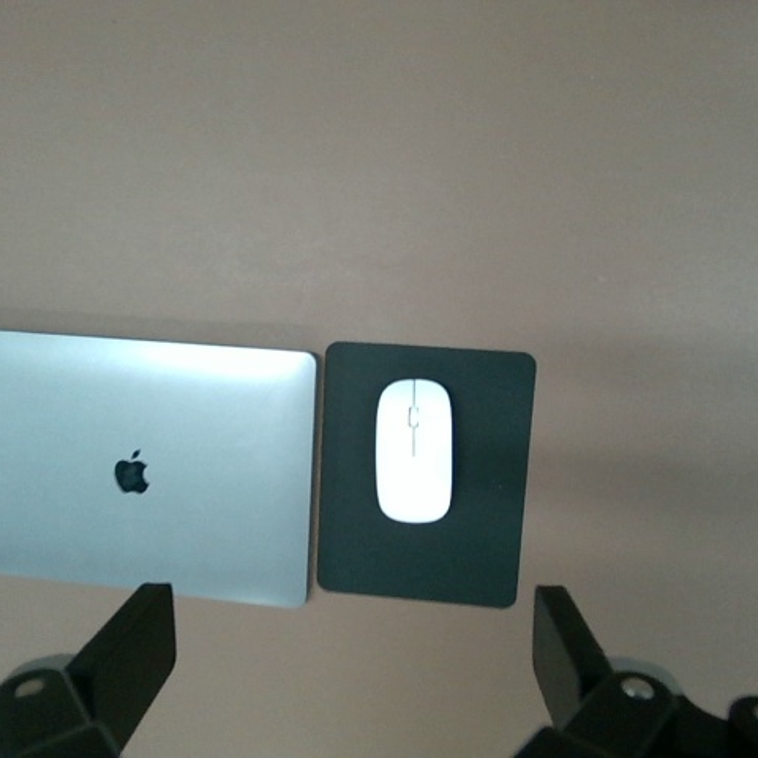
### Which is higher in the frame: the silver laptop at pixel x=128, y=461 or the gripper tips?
the silver laptop at pixel x=128, y=461

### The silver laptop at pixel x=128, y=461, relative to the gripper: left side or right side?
left

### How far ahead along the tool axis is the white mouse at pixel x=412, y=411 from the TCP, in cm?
approximately 31.0 cm

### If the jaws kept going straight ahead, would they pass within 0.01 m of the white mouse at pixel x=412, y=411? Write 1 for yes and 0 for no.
0

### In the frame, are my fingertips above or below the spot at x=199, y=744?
above

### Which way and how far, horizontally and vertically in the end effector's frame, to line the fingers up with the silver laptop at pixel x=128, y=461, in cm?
left by 20.6 cm / down by 3.0 cm

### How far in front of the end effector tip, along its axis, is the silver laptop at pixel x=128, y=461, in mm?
approximately 334 mm

